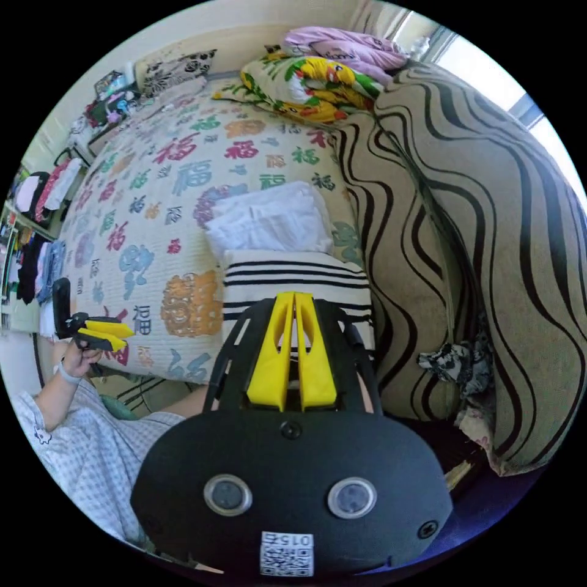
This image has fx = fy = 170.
[request] What's the distance from my viewpoint to the spot at pixel column 328, row 223?
(a) 113.5 cm
(b) 52.8 cm
(c) 24.5 cm
[reply] (c) 24.5 cm
[request] What's the distance from my viewpoint to the spot at pixel column 267, row 194?
(a) 12.6 cm
(b) 23.5 cm
[reply] (b) 23.5 cm
[request] Work out how far the spot at pixel column 328, row 223 is from the spot at pixel column 267, row 194.
(a) 15.0 cm
(b) 21.7 cm
(c) 10.3 cm
(d) 7.1 cm
[reply] (c) 10.3 cm
